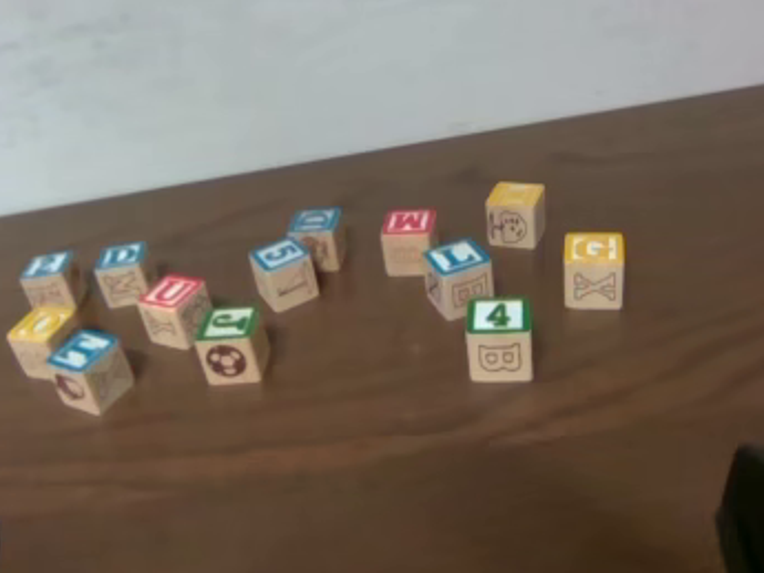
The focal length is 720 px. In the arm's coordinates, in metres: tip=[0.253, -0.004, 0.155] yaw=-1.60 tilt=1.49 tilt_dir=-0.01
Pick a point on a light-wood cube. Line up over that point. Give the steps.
Light-wood cube: at (592, 246)
Going straight down, the gripper lands: below the picture
Error right in the picture ≈ 0.113 m
Error up in the picture ≈ 0.273 m
Picture right, in the arm's axes = (cos(yaw), sin(yaw)) = (cos(-1.60), sin(-1.60)) = (-0.029, -1.000)
Picture up, in the arm's axes = (-sin(yaw), cos(yaw)) = (1.000, -0.029)
Move = error right * picture right + error up * picture up = 0.113 * (-0.029, -1.000) + 0.273 * (1.000, -0.029) = (0.270, -0.121) m
New position = tip + move = (0.253, -0.004) + (0.270, -0.121) = (0.523, -0.125) m
Length of the move = sqrt(0.270^2 + (-0.121)^2) = 0.296 m
Lined up to begin with (within 0.02 m)? 0.296 >= 0.02, so no
